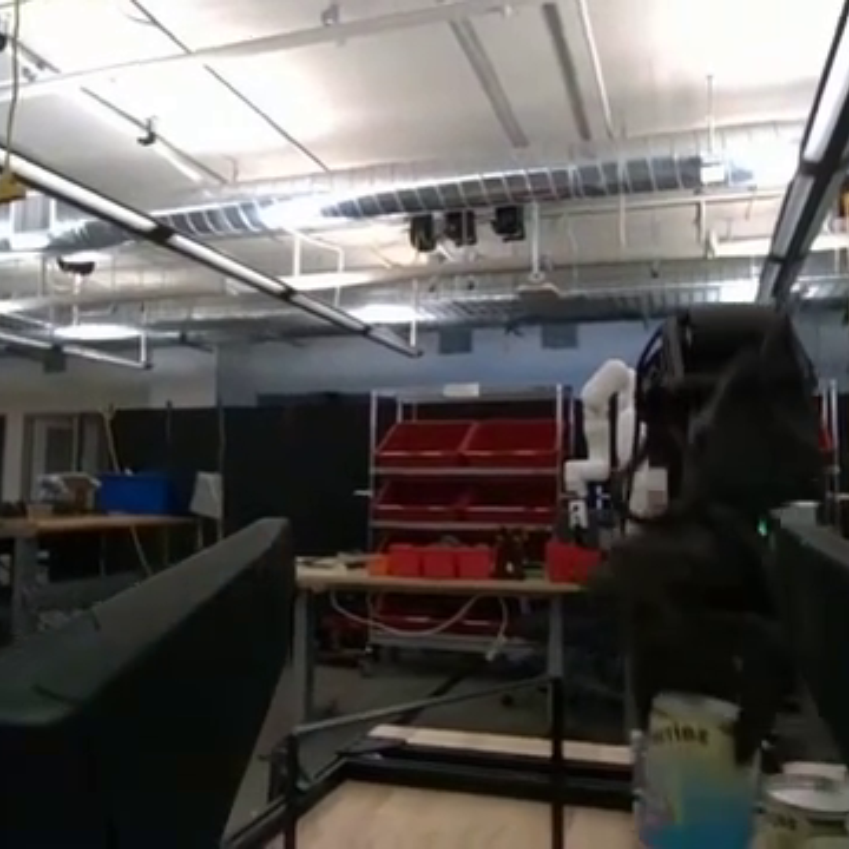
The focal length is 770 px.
Q1. How much should the end effector move right or left, up or down, and forward or back to get to the can at pixel (696, 791)?
[A] left by 0.102 metres, up by 0.262 metres, forward by 0.218 metres
[B] right by 0.102 metres, down by 0.262 metres, forward by 0.218 metres
[C] left by 0.102 metres, down by 0.262 metres, forward by 0.218 metres
[D] right by 0.102 metres, up by 0.262 metres, forward by 0.218 metres
A1. [B] right by 0.102 metres, down by 0.262 metres, forward by 0.218 metres

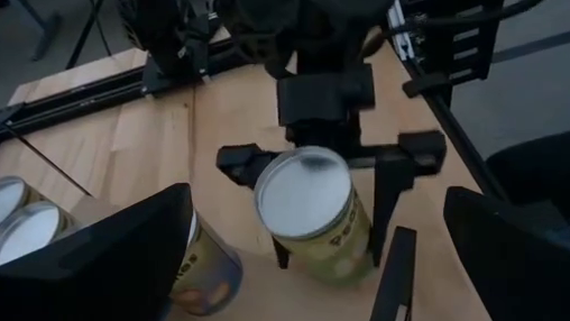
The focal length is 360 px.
Q2. How much should the end effector move right or left, up or down, and forward or back to get to the can at pixel (310, 210)?
[A] left by 0.000 metres, down by 0.065 metres, forward by 0.108 metres
[B] left by 0.000 metres, up by 0.065 metres, forward by 0.108 metres
A2. [A] left by 0.000 metres, down by 0.065 metres, forward by 0.108 metres

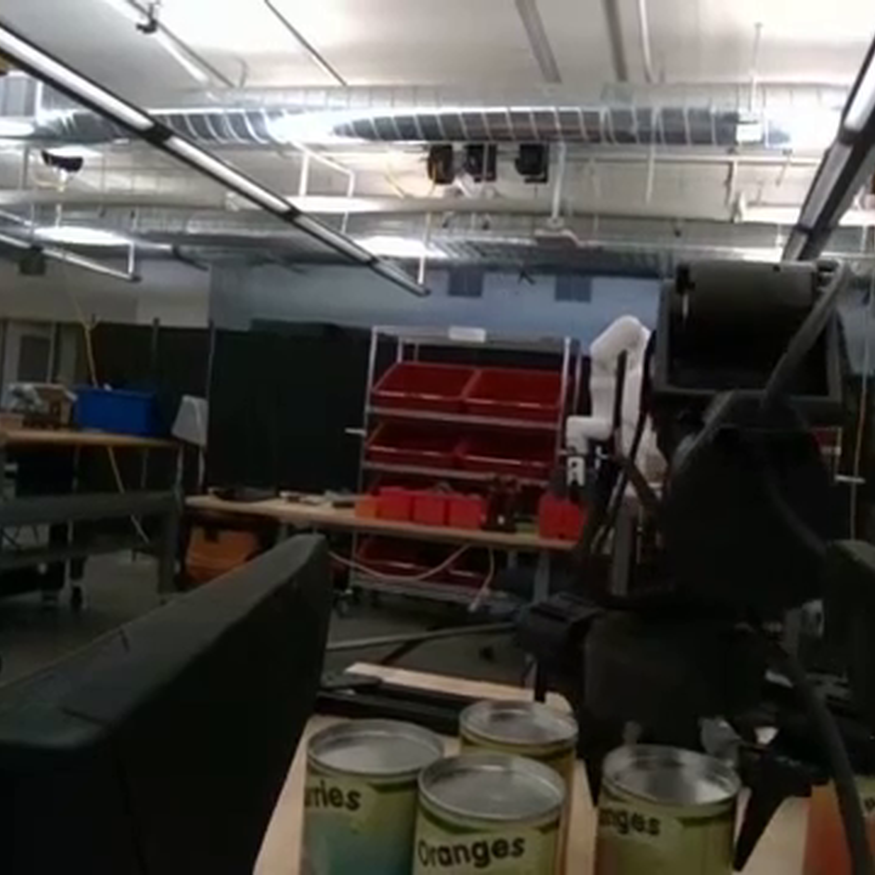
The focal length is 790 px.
Q3. How much should the end effector move right or left, up or down, and forward or back to get to the can at pixel (669, 788)?
[A] right by 0.048 metres, down by 0.187 metres, forward by 0.158 metres
[B] right by 0.048 metres, up by 0.187 metres, forward by 0.158 metres
[C] left by 0.048 metres, up by 0.187 metres, forward by 0.158 metres
[D] left by 0.048 metres, down by 0.187 metres, forward by 0.158 metres
A3. [A] right by 0.048 metres, down by 0.187 metres, forward by 0.158 metres

